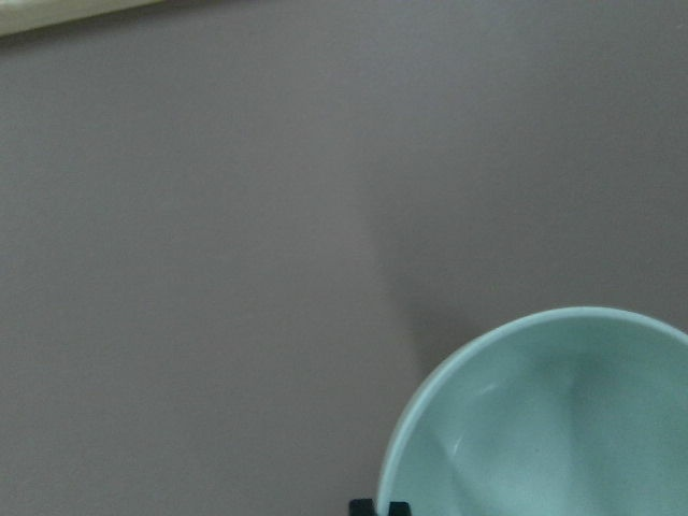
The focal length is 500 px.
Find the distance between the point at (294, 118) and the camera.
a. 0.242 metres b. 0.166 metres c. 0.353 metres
a
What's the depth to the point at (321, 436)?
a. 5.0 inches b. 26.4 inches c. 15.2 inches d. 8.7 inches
d
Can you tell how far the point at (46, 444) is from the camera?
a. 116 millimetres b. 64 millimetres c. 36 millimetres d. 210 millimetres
d
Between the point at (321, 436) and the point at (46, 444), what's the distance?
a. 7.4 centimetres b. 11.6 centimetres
b
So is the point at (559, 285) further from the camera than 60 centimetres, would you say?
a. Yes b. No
b
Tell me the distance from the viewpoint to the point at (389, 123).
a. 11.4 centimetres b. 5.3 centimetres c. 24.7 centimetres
c
